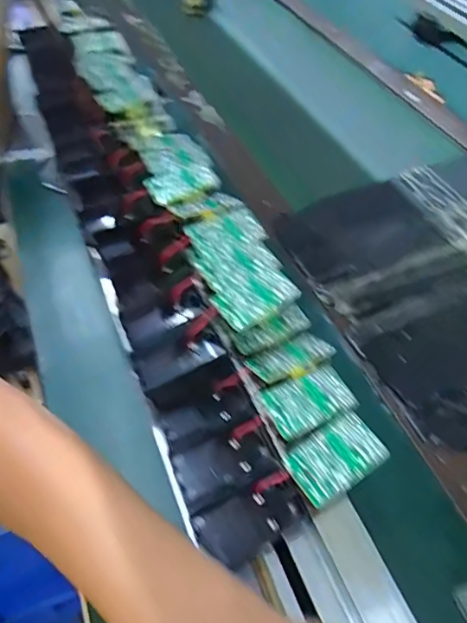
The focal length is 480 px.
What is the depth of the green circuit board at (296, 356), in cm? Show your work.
Edges: (254, 375), (326, 342)
Physical span ≈ 6.1 cm
Span in the image = √((326 - 254)² + (375 - 342)²) = 79 px
Depth = focal length × physical span / span in the image = 480 × 6.1 / 79 = 37.1 cm
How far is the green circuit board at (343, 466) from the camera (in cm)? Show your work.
Edges: (297, 485), (372, 431)
Physical span ≈ 6.3 cm
Span in the image = √((372 - 297)² + (485 - 431)²) = 92 px
Depth = focal length × physical span / span in the image = 480 × 6.3 / 92 = 32.9 cm
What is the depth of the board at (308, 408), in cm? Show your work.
Edges: (270, 420), (343, 381)
Physical span ≈ 6.0 cm
Span in the image = √((343 - 270)² + (420 - 381)²) = 83 px
Depth = focal length × physical span / span in the image = 480 × 6.0 / 83 = 34.7 cm
